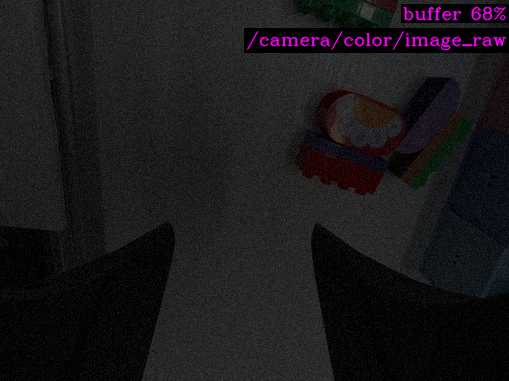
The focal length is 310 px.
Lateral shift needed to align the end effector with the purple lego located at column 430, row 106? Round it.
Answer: 14 cm right.
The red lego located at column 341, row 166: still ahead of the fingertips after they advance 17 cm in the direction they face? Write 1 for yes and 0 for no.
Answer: 0
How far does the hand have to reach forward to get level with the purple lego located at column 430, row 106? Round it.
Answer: Around 12 cm to go.
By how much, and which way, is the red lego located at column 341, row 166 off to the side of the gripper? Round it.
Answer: It's 7 cm right.
